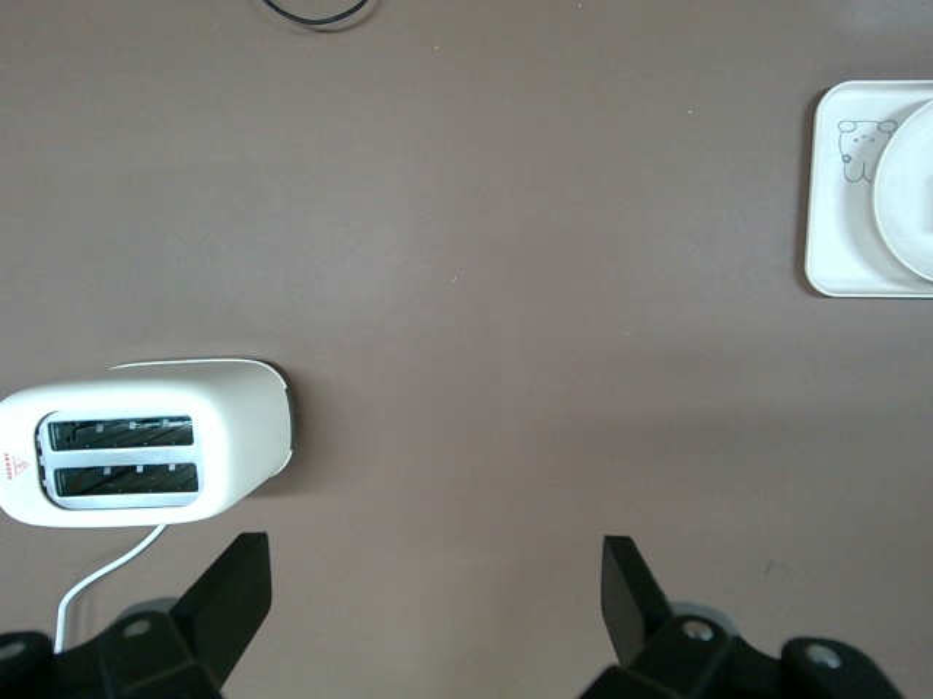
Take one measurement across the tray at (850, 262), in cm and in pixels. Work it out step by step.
Real size ≈ 22.0 cm
Opposite edges: (868, 82), (868, 296)
Apparent size = 296 - 82 = 214 px
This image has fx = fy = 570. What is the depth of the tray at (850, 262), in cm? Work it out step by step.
Distance from the camera = focal length * real size / apparent size = 570 * 22.0 / 214 = 58.6 cm
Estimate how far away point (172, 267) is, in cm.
62.2
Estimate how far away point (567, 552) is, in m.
0.638
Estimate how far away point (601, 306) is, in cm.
61.3
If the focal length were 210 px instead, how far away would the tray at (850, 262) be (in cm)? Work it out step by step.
Distance from the camera = focal length * real size / apparent size = 210 * 22.0 / 214 = 21.6 cm
